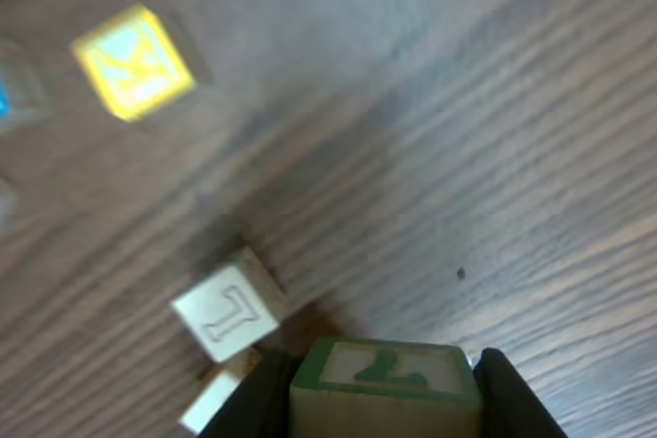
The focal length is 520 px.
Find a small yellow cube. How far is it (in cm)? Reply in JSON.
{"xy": [128, 56], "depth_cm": 18.1}
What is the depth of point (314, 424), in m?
0.079
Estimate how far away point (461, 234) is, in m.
0.227
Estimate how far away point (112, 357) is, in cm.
23.0
